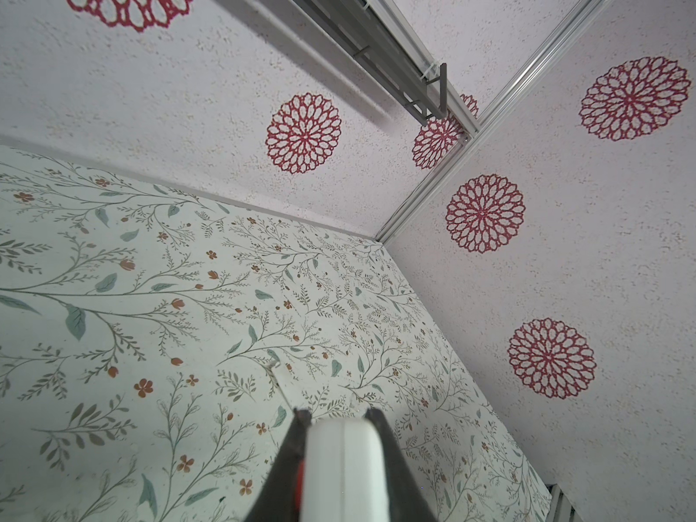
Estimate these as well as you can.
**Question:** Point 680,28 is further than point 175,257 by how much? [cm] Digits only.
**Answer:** 20.7

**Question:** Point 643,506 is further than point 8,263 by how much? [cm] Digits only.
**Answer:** 31.7

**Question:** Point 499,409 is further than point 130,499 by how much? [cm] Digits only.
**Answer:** 52.4

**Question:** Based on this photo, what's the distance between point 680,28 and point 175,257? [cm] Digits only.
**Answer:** 105.3

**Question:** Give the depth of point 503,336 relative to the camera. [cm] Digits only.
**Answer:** 77.3

